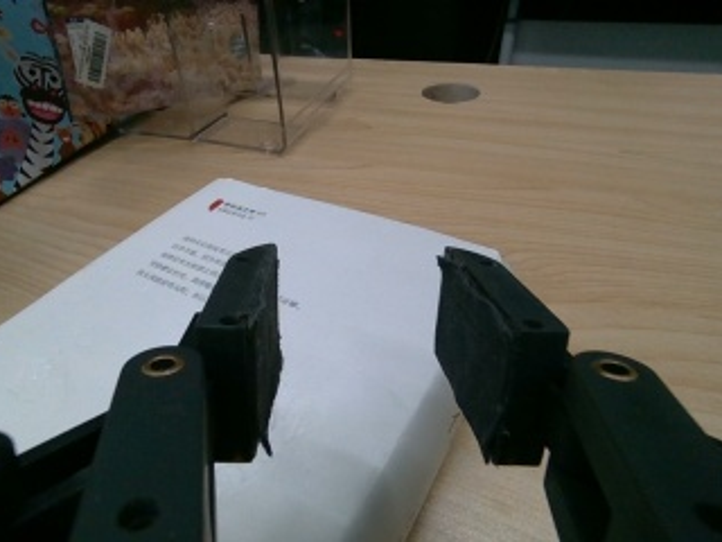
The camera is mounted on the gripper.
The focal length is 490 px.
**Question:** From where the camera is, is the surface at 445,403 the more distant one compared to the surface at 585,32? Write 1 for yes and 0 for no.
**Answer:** 0

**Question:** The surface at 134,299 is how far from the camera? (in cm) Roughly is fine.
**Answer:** Roughly 18 cm.

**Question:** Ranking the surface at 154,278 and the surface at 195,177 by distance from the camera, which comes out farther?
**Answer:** That's the surface at 195,177.

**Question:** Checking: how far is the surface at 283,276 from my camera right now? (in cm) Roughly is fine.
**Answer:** Its depth is about 18 cm.

